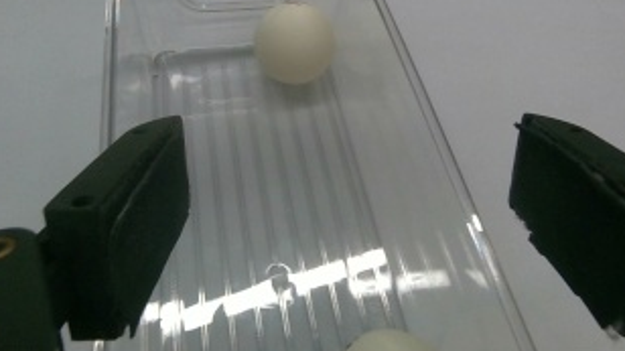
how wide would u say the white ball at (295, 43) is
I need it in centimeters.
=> Approx. 3.9 cm.
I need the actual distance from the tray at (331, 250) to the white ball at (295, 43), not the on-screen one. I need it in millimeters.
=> Approx. 96 mm.
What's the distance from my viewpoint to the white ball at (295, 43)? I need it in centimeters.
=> Approx. 20.9 cm.
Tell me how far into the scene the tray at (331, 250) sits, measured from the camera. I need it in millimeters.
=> Approx. 190 mm.
